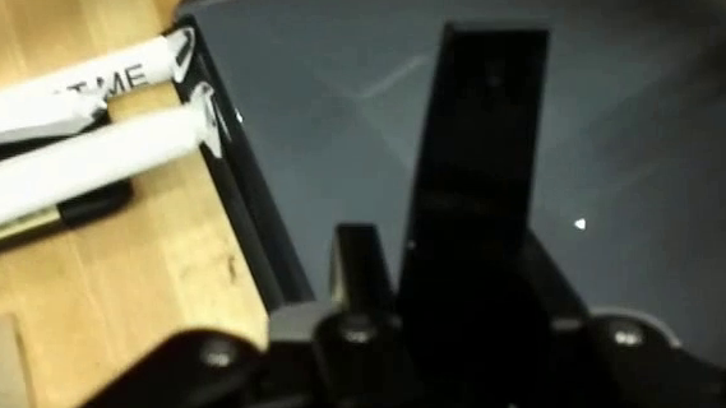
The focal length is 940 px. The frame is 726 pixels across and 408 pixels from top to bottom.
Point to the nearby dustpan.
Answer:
(680, 137)

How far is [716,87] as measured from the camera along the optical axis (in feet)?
1.121

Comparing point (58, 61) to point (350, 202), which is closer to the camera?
point (350, 202)

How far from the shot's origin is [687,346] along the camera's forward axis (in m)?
0.308

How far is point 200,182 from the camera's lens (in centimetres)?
32.6

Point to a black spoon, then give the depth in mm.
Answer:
(480,125), 144 mm

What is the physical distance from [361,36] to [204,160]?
7.2 centimetres

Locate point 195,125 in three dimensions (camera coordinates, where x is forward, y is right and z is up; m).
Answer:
(0.300, -0.055, 0.026)

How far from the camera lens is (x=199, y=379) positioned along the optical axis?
0.112 metres

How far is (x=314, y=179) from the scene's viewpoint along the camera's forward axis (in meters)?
0.321

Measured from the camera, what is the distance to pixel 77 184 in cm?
29.2

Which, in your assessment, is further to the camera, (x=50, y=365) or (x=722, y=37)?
(x=722, y=37)

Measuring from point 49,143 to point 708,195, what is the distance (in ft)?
0.726

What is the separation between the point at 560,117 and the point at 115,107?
158 mm

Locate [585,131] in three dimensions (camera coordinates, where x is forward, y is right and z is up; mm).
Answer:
(332, 76, 25)

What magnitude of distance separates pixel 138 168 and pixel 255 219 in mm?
46

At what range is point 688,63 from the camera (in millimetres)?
344

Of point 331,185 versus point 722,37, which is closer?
point 331,185

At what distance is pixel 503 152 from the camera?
145 mm
